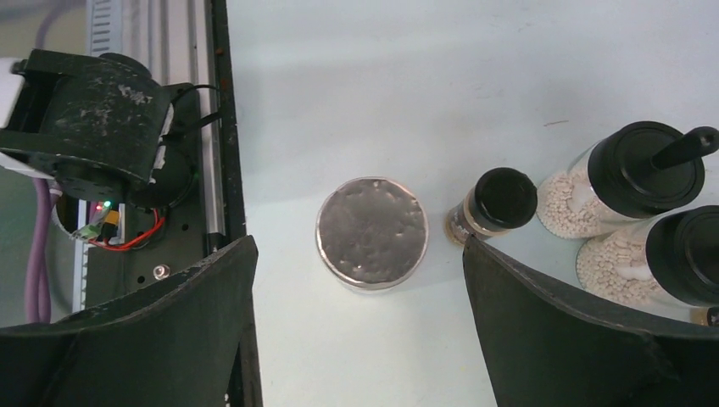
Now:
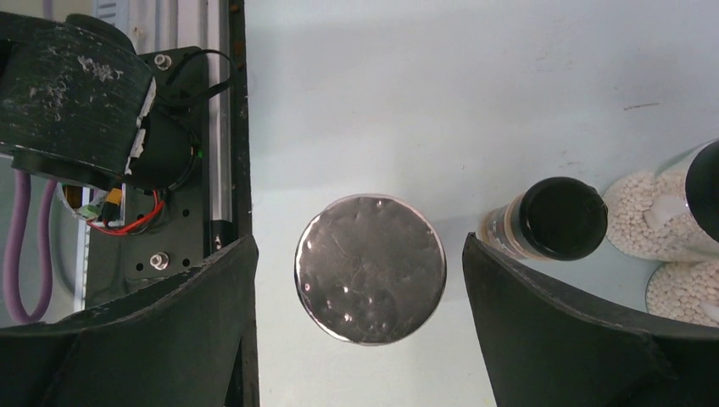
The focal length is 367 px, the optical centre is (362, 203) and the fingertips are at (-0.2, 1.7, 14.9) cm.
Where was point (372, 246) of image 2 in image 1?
[374, 213]
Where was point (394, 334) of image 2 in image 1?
[396, 274]
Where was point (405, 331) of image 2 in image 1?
[404, 271]
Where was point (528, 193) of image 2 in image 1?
[479, 183]
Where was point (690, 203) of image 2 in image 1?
[594, 185]
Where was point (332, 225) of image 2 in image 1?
[344, 200]
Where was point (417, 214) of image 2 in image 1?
[403, 190]
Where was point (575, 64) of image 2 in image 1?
[505, 92]
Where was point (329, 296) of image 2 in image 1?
[345, 251]
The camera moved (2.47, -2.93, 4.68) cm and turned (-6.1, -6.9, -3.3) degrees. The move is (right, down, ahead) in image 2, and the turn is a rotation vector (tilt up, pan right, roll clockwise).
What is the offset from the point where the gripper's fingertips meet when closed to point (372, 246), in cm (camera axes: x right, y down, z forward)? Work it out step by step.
Same point in image 1: (374, 213)
Lens distortion: small
With the camera's turn undone = (374, 213) rotated by (6.1, 6.9, 3.3) degrees = (419, 176)
Disparity in y = 176 - 246 = -70 px
Pixels from centre = 176 - 203 = -27 px
Depth = (focal length * move down - pixels from centre * move ahead) / disparity = (367 * (-2.93) - (-27) * 4.68) / (-70) = (-1075.31 - (-126.36)) / (-70) = -948.95 / (-70) = 13.6 cm
Right of the camera = (x - centre x) * depth / focal length = (372 - 362) * 13.6 / 367 = 0.4 cm
Down from the camera = (y - centre y) * depth / focal length = (246 - 203) * 13.6 / 367 = 1.6 cm
Offset = (right, down, depth) - fingertips = (0.4, 1.6, 13.6) - (-0.2, 1.7, 14.9) = (0.6, -0.1, -1.3) cm
Between the fingers? maybe
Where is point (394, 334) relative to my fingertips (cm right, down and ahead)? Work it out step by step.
Same point in image 1: (396, 274)
Lens distortion: small
With the camera's turn undone = (396, 274) rotated by (6.1, 6.9, 3.3) degrees = (437, 238)
Disparity in y = 238 - 334 = -96 px
Pixels from centre = 238 - 203 = 35 px
Depth = (focal length * move down - pixels from centre * move ahead) / disparity = (367 * (-2.93) - 35 * 4.68) / (-96) = (-1075.31 - 163.8) / (-96) = -1239.11 / (-96) = 12.9 cm
Right of the camera = (x - centre x) * depth / focal length = (394 - 362) * 12.9 / 367 = 1.1 cm
Down from the camera = (y - centre y) * depth / focal length = (334 - 203) * 12.9 / 367 = 4.6 cm
Offset = (right, down, depth) - fingertips = (1.1, 4.6, 12.9) - (-0.2, 1.7, 14.9) = (1.3, 2.9, -2.0) cm
Between the fingers? maybe
